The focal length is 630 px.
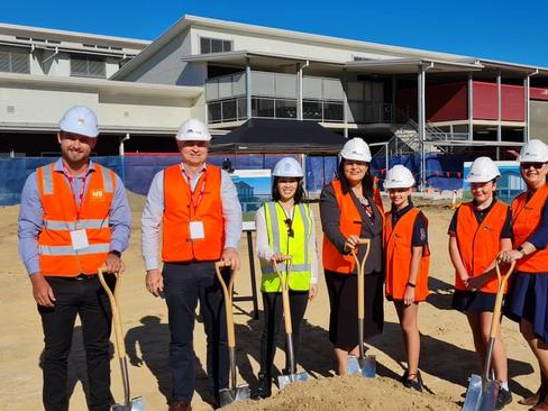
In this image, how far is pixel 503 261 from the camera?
4.28 m

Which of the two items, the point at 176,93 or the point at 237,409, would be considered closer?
the point at 237,409

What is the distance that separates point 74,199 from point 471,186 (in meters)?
2.88

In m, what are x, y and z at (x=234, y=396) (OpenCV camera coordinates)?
(-0.27, 1.30, 4.23)

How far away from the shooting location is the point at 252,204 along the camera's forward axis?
9.27 metres

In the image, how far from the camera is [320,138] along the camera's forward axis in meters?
13.2

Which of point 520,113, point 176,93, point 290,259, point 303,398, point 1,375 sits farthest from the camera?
point 520,113

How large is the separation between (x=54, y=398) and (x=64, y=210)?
46.7 inches

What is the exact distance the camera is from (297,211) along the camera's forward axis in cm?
478

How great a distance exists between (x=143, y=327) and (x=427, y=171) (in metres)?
26.1

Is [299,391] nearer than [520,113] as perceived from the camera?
Yes

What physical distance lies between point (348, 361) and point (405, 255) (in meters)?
0.90

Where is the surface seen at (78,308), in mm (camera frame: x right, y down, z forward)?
(-1247, 654, 3963)

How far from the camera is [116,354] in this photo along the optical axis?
5.94 metres

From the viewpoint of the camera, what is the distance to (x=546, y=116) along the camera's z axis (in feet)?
123

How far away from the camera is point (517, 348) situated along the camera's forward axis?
242 inches

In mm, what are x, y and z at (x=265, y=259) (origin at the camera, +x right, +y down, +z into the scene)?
(-62, 396, 4546)

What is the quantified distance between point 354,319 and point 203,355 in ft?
6.19

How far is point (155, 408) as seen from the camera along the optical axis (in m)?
4.70

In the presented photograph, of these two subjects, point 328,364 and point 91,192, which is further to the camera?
point 328,364

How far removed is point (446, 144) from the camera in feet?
102

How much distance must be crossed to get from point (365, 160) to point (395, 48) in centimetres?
3534

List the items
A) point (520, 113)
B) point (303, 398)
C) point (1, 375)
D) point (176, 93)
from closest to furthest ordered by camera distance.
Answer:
point (303, 398)
point (1, 375)
point (176, 93)
point (520, 113)
